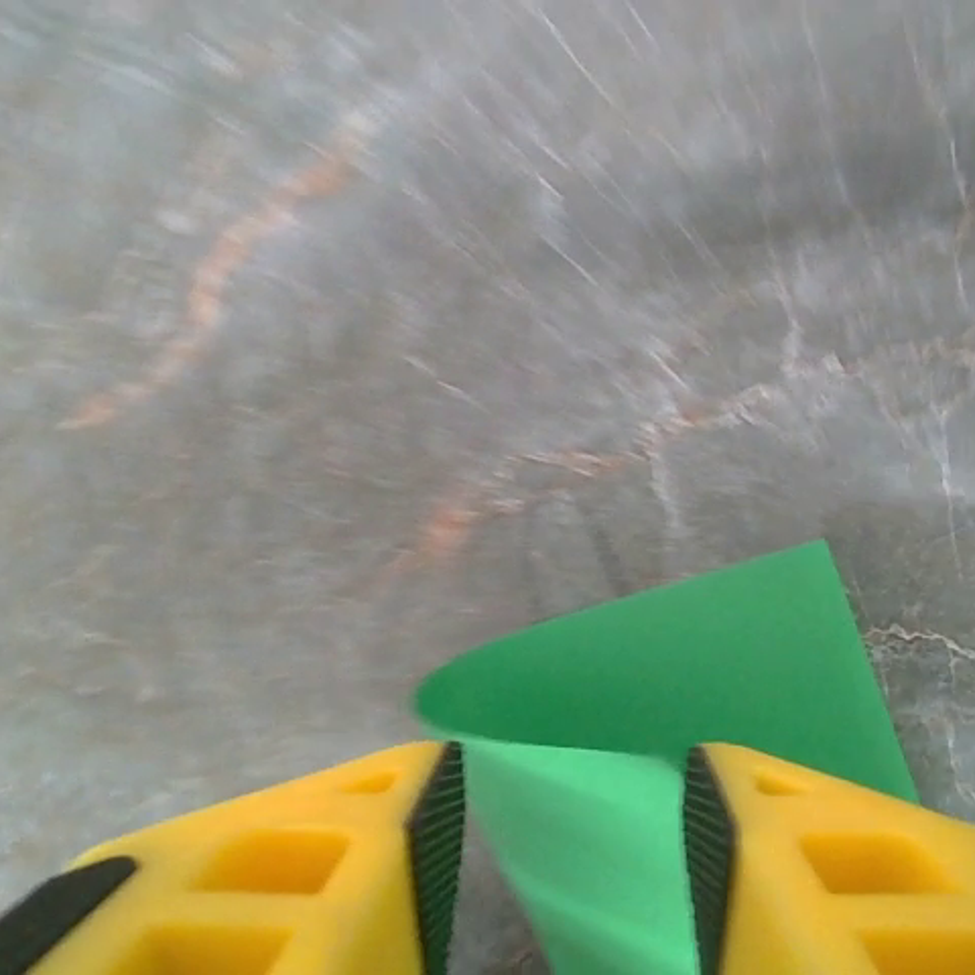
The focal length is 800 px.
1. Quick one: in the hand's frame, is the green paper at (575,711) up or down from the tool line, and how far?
Down: 5.2 cm
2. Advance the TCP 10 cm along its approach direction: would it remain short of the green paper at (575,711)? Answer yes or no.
No
